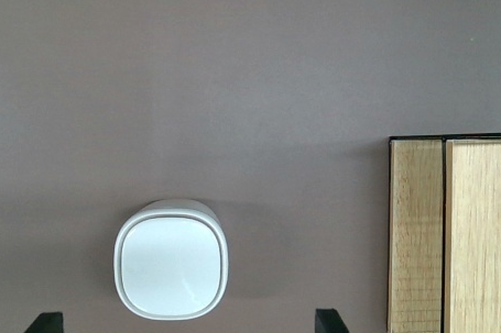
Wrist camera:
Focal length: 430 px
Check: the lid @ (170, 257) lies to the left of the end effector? yes
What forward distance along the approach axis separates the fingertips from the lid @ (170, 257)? about 32.5 centimetres
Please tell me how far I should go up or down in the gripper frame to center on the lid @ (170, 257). 10.0 centimetres down
